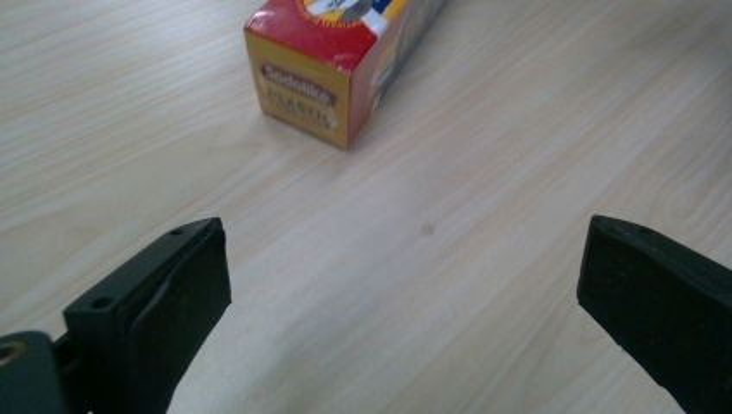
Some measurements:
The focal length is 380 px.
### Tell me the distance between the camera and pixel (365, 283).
The camera's distance to pixel (365, 283) comes out to 159 mm.

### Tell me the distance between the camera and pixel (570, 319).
The camera's distance to pixel (570, 319) comes out to 162 mm.

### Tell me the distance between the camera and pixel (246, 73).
The camera's distance to pixel (246, 73) comes out to 207 mm.

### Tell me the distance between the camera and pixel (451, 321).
The camera's distance to pixel (451, 321) comes out to 156 mm.

